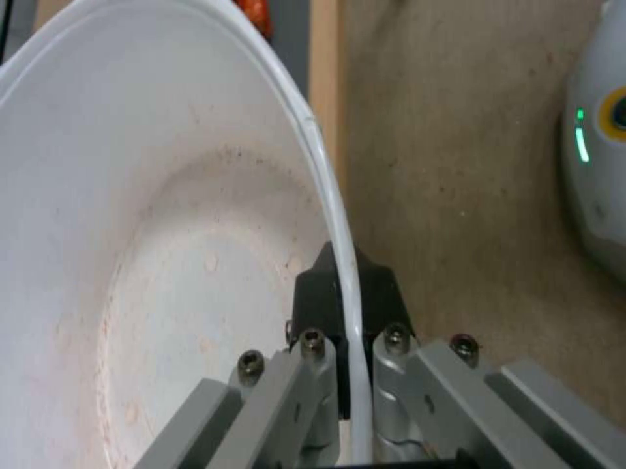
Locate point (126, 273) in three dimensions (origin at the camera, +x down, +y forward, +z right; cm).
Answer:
(2.1, 23.2, -13.7)

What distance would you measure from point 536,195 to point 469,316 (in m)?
0.312

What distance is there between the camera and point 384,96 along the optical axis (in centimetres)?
114.3

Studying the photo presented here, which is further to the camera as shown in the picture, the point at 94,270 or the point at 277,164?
the point at 94,270

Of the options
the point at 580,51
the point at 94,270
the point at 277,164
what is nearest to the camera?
the point at 277,164

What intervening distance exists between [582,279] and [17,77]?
1057 millimetres

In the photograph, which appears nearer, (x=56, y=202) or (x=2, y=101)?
(x=2, y=101)

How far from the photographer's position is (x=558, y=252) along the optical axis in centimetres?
82.6

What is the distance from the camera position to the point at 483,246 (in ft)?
3.099

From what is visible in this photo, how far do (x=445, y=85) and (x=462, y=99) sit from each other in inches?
2.73

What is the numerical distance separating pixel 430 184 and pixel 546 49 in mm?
419

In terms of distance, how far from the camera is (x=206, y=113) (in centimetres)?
19.9

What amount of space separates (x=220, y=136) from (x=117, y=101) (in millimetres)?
66

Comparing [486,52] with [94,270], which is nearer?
[94,270]

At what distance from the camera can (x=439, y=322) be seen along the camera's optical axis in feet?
3.184

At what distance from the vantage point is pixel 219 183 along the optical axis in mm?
214

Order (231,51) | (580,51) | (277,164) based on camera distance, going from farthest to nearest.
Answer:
1. (580,51)
2. (277,164)
3. (231,51)

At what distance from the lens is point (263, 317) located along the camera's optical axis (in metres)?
0.197

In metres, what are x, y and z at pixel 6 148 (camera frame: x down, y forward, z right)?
(-0.038, 0.183, -0.178)

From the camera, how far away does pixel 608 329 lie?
759 mm

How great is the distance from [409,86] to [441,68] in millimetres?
107

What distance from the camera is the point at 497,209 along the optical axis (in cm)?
91.2

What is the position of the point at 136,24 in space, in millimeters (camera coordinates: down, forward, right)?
(-86, 171, -96)
